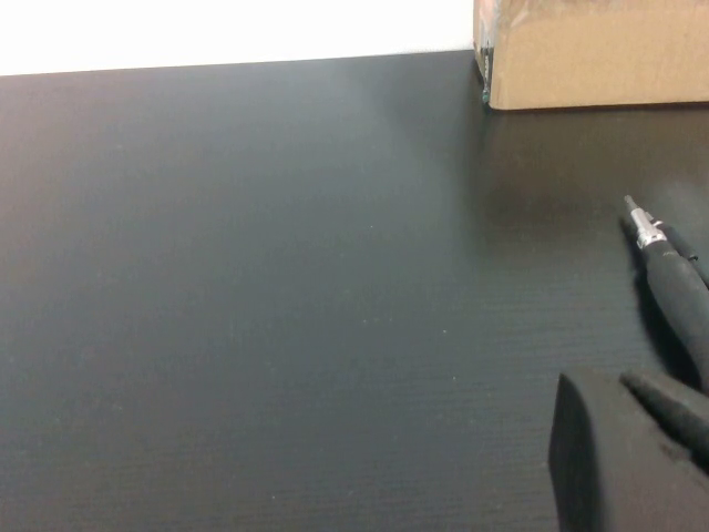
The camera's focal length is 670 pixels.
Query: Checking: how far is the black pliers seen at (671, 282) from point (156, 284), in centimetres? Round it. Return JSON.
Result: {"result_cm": 26}
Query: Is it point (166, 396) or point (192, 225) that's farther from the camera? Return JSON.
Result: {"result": "point (192, 225)"}
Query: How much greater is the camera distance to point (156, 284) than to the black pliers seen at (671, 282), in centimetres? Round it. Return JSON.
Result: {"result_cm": 5}
